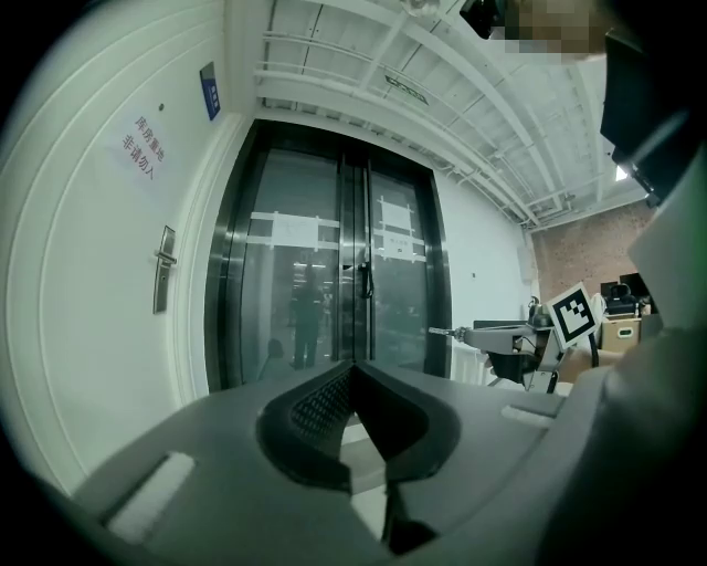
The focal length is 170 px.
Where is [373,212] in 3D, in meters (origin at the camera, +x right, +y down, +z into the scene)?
(0.179, -0.563, 1.303)

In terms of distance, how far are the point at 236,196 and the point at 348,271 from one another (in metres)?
0.90

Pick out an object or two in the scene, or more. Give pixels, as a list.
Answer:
- key (442, 331)
- lock (164, 270)

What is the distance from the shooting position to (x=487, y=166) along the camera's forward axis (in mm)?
1269

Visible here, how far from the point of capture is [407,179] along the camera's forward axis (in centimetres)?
149.9

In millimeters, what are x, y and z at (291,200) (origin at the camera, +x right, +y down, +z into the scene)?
(-438, -579, 1088)

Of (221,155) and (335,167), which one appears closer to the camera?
(221,155)

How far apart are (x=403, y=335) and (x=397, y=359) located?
20.2 centimetres

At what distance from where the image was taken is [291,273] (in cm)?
104.6

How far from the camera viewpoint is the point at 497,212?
198.5 cm

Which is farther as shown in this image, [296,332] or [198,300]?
[296,332]

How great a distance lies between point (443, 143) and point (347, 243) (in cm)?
136.0

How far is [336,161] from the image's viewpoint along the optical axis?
1.25 m

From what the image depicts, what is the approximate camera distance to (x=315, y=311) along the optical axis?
107.6 cm

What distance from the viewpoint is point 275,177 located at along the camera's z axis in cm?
105.8

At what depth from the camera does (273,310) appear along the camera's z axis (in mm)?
987

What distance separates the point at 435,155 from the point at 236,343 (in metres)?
2.53

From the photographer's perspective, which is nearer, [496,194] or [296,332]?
[296,332]
